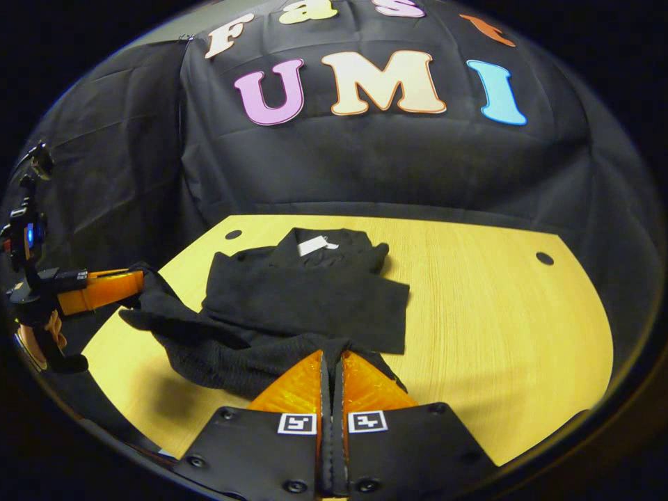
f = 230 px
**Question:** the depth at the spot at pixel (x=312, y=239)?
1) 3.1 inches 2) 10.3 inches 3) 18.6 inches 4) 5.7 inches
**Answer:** 3

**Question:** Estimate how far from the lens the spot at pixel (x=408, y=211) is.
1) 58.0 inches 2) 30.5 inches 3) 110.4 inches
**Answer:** 2

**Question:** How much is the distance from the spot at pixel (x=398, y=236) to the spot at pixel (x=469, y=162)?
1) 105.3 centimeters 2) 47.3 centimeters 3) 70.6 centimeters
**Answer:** 2

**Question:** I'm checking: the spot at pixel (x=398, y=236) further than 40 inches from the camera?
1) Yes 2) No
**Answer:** 2

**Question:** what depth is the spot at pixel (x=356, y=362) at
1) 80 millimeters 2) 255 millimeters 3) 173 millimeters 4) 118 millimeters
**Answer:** 4

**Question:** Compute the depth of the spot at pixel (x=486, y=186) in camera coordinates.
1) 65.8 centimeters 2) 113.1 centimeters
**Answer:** 1

